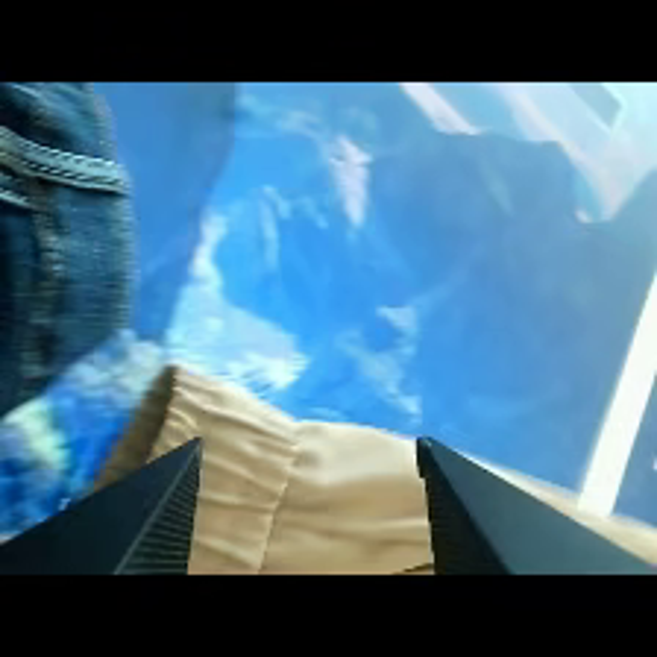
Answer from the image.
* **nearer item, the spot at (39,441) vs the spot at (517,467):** the spot at (39,441)
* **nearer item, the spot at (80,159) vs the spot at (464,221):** the spot at (80,159)
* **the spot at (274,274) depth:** 27.8 cm
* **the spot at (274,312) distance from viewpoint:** 27.6 cm
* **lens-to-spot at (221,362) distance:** 26.3 cm
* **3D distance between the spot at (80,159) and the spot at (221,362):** 8.7 cm
